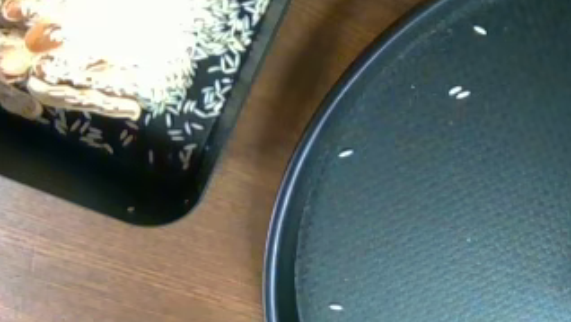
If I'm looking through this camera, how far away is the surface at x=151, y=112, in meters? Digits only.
0.294
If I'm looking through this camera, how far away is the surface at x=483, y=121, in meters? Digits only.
0.287
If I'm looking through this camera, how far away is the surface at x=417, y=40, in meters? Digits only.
0.276
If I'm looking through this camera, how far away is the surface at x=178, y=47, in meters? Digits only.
0.283
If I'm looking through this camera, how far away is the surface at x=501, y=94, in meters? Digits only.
0.283
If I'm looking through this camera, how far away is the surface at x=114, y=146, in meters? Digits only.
0.300
